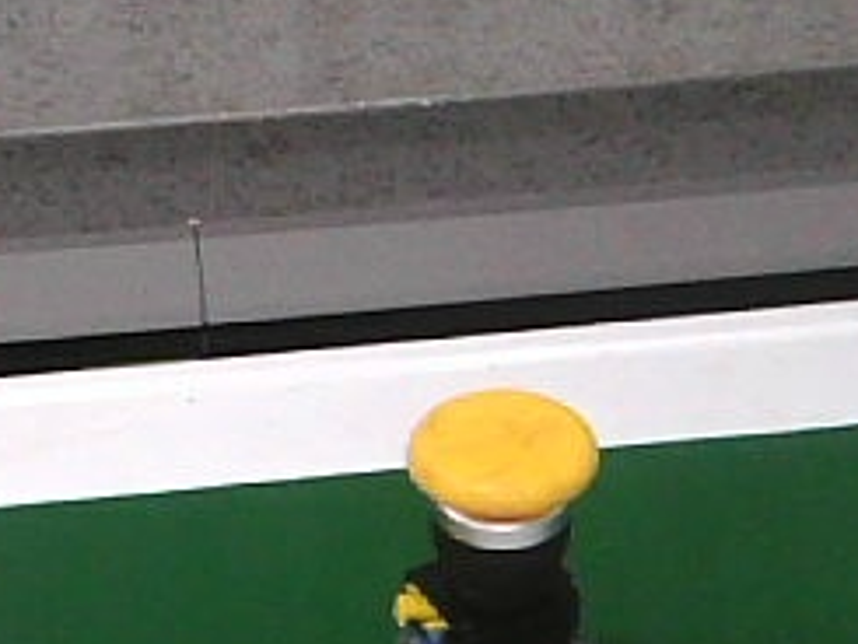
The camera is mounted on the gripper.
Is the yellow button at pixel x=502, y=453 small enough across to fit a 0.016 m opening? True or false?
False
